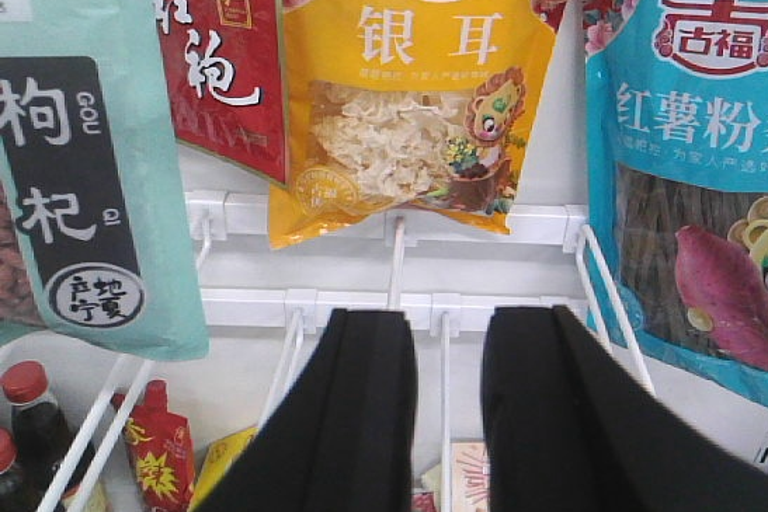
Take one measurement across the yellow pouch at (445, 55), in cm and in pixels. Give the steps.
Physical size ≈ 16.9 cm
Opposite edges: (286, 43), (546, 64)
Size in pixels = √((546 − 286)² + (64 − 43)²) = 261 px
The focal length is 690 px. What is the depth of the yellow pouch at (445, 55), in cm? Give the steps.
Distance from the camera = focal length × physical size / size in pixels = 690 × 16.9 / 261 = 44.7 cm
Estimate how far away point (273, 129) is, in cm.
42.9
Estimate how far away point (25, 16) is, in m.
0.198
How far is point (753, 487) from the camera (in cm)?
6.8
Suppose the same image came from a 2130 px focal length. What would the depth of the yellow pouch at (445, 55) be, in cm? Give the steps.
Distance from the camera = focal length × physical size / size in pixels = 2130 × 16.9 / 261 = 137.9 cm
